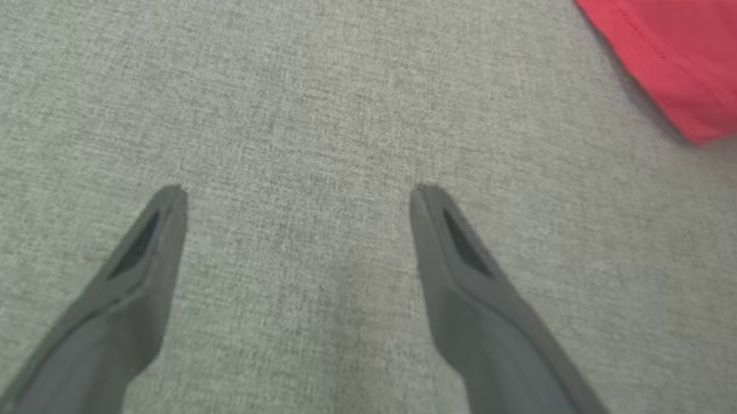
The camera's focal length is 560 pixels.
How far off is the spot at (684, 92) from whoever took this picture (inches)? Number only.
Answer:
7.6
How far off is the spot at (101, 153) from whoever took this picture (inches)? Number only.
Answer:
5.3
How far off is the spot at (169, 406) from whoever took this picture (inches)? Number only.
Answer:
4.4
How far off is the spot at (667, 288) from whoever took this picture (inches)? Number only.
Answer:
6.4
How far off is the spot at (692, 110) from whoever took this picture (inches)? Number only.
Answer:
7.6
